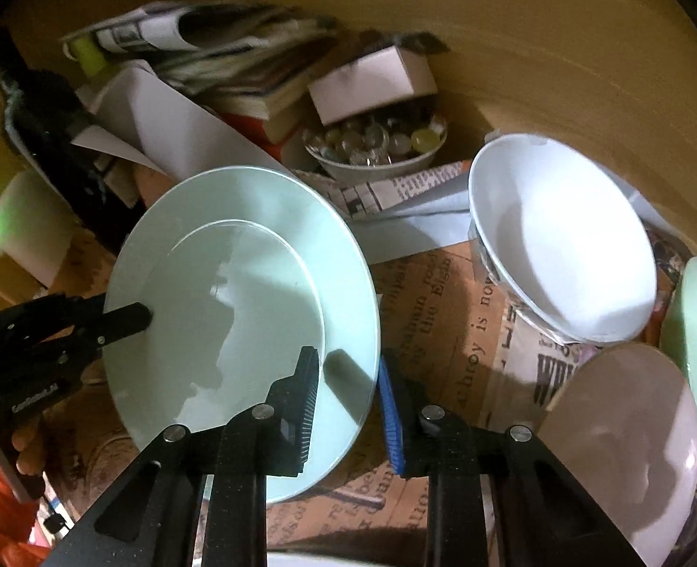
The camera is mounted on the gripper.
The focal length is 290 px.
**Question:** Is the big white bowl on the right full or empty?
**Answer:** The big white bowl is empty.

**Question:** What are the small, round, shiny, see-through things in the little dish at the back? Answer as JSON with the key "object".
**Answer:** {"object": "glass marbles"}

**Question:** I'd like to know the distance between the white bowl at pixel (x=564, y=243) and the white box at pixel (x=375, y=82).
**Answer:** Straight line: 6.5 in.

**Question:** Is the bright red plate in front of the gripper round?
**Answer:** The plate is pale green, not red.

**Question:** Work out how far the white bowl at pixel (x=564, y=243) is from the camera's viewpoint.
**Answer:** Somewhere near 6.5 in.

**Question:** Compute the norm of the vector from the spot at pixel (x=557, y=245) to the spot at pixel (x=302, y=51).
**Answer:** It's about 8.7 in.

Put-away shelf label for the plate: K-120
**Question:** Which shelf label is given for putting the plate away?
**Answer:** The plate's shelf label is K-120.

